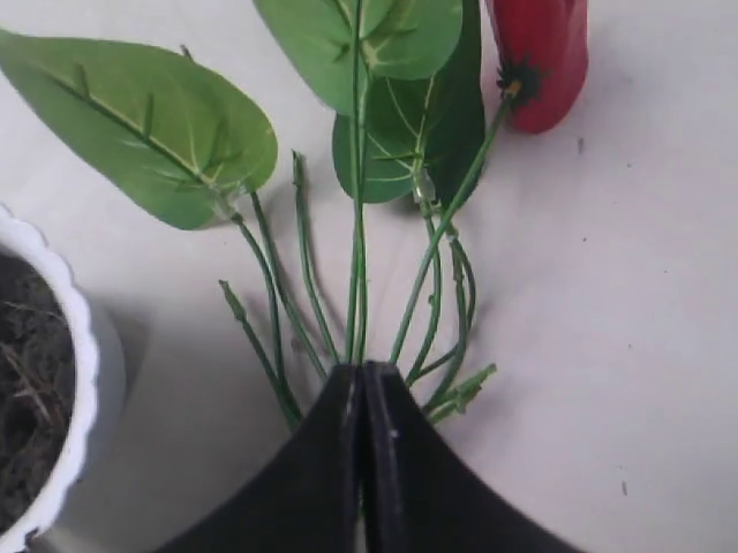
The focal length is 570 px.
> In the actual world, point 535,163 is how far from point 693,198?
0.073 m
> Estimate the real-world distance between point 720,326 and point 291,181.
0.201 m
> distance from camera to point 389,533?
0.062 m
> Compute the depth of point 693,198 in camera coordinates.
0.262 m
